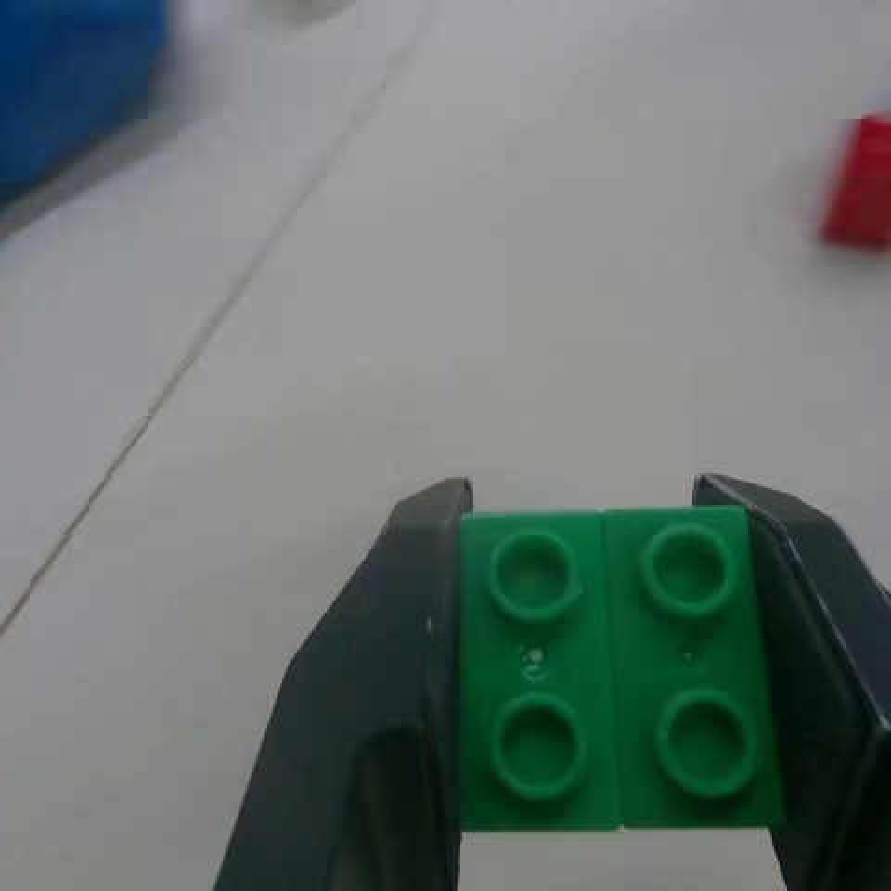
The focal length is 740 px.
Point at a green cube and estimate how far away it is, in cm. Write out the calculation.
Location: (619, 691)
Endpoints: (681, 510), (702, 826)
Size in the image = sqrt((702 - 681)^2 + (826 - 510)^2) = 317 px
Actual size ≈ 3.1 cm
Distance = focal length * actual size / size in the image = 740 * 3.1 / 317 = 7.2 cm
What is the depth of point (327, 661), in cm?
6.2
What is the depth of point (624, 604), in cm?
7.5
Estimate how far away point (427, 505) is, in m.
0.083
